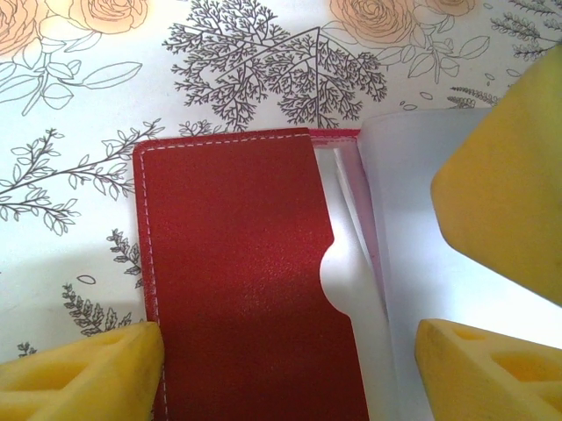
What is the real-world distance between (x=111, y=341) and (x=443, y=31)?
0.172 metres

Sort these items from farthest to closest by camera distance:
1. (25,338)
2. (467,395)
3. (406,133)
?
(406,133) → (25,338) → (467,395)

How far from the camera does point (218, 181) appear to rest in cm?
10.9

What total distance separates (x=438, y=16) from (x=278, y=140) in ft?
0.340

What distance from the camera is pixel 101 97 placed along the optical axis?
0.116 metres

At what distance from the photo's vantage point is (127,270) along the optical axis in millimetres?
103

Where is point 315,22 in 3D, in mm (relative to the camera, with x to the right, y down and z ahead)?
(13, -78, 140)

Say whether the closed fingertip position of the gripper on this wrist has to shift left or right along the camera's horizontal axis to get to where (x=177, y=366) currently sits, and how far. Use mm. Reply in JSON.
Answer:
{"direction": "left", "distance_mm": 31}

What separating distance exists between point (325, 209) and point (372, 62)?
0.230 ft

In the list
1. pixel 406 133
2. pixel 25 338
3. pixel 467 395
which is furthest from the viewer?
pixel 406 133

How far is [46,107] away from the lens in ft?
0.367

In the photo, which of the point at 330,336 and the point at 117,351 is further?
the point at 330,336

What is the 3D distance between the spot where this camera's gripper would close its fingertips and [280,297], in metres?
0.013

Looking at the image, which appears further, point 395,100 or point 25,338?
point 395,100

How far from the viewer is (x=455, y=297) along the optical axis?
10.8 cm

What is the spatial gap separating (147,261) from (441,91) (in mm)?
131

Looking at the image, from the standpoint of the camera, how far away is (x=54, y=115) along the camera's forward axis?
4.38 inches

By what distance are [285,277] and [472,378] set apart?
0.055m

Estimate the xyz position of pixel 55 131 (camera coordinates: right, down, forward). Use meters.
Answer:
(-0.074, -0.026, 0.110)

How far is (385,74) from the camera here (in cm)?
13.9

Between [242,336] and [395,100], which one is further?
[395,100]

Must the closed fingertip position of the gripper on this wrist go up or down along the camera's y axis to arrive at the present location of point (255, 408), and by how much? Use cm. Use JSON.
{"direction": "down", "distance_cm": 2.0}

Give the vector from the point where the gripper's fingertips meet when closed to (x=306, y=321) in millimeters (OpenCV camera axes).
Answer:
(5, -1, 9)

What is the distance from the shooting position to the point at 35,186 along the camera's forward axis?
105mm

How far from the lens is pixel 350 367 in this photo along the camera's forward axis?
101mm

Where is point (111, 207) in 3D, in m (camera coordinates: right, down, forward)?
(-0.054, -0.001, 0.107)

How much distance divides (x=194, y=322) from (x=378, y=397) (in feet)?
0.192
